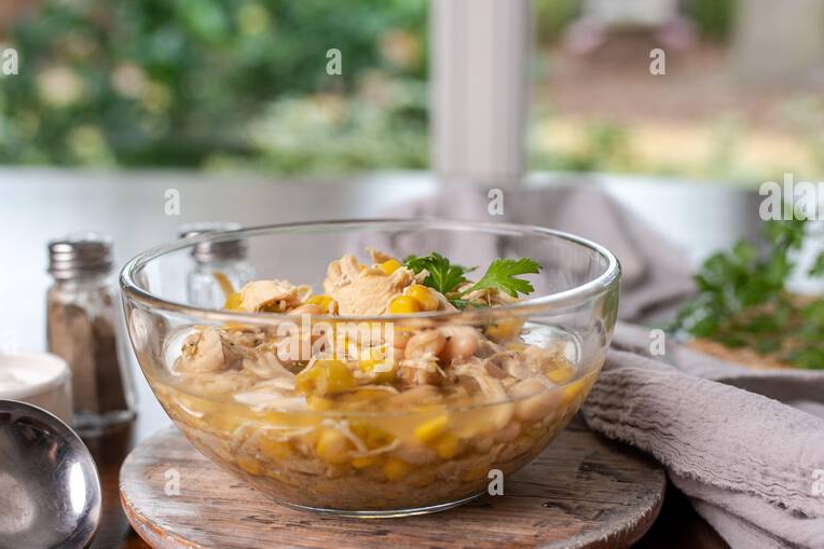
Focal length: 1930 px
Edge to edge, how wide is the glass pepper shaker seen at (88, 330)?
roughly 1.2 inches

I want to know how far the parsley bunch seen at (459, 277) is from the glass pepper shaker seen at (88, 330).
roughly 7.5 inches

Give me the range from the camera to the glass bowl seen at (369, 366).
roughly 25.8 inches

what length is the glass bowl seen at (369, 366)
roughly 6.3 inches

